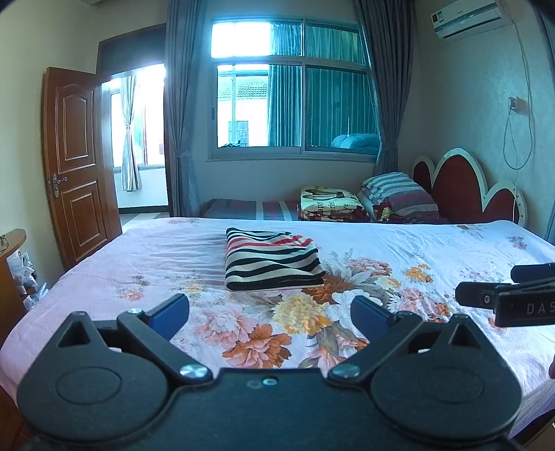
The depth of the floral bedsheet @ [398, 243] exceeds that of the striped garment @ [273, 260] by 19cm.
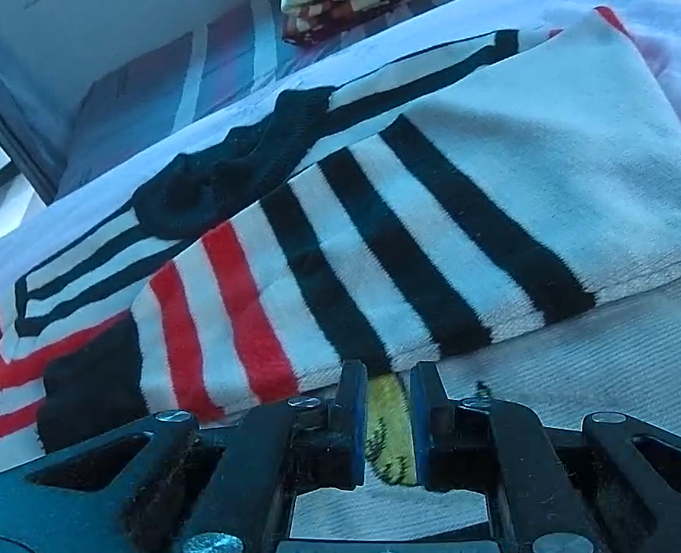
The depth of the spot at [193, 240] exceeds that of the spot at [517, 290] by 13cm.
